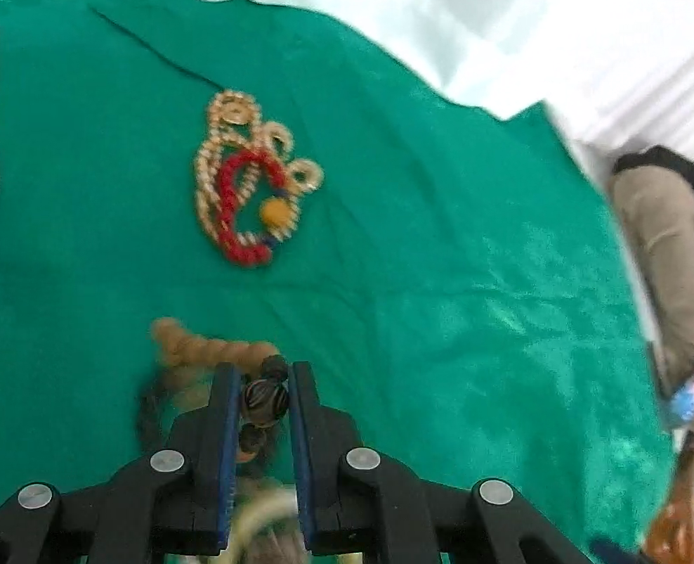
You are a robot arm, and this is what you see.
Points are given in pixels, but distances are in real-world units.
range the point at <30, 360> to the point at <24, 235> = 0.066 m
depth at the point at <24, 235> = 0.172 m
depth at the point at <551, 262> = 0.489 m
